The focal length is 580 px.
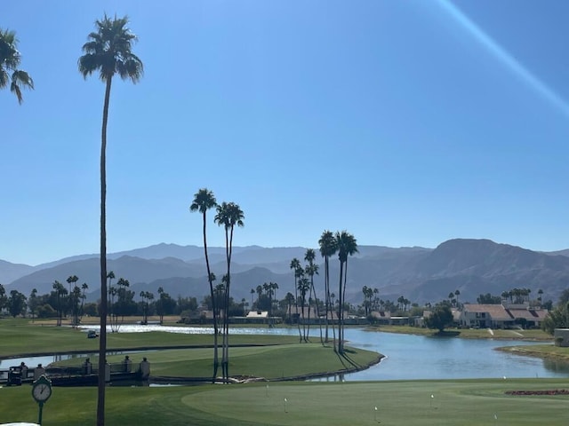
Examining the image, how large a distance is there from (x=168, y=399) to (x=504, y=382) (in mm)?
30846

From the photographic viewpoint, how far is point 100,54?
31.1 m

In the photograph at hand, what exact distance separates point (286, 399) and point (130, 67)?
22.9m

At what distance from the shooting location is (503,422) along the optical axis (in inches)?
1139

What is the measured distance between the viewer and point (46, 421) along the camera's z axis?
3122 centimetres

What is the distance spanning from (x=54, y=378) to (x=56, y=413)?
79.6ft

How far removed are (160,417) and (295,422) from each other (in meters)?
7.73

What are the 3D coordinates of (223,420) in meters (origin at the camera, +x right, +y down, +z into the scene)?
(-3.20, 10.89, 30.59)

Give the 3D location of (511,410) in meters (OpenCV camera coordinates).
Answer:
(12.72, 11.08, 32.66)

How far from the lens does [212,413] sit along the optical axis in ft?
108

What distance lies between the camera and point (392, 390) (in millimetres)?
44469

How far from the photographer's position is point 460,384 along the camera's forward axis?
5012cm

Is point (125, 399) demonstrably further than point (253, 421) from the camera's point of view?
Yes

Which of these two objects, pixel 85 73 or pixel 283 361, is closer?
pixel 85 73

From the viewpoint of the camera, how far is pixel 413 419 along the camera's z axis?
30547 millimetres

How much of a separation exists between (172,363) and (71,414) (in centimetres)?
4281

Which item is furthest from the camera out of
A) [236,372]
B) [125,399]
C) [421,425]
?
[236,372]

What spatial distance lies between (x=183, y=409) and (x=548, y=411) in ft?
67.2

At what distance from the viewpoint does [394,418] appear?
30.8m

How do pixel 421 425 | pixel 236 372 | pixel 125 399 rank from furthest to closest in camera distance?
pixel 236 372
pixel 125 399
pixel 421 425

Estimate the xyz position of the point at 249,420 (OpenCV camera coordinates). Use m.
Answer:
(-1.84, 10.88, 30.55)

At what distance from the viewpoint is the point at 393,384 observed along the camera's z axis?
49.9m

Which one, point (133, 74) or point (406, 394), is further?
point (406, 394)
